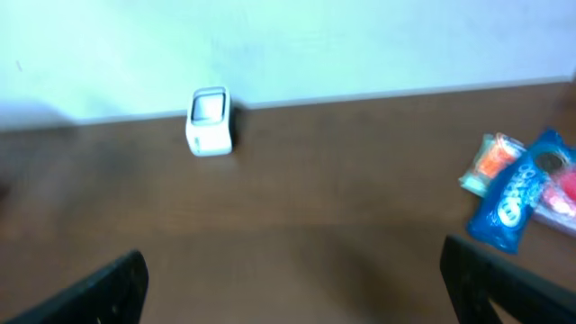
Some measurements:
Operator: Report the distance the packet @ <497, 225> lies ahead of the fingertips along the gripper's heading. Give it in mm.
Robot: Around 236 millimeters.
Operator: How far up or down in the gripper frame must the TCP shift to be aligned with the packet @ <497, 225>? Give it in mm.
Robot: Down: 160 millimeters.
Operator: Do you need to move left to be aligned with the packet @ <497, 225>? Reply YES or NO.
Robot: NO.
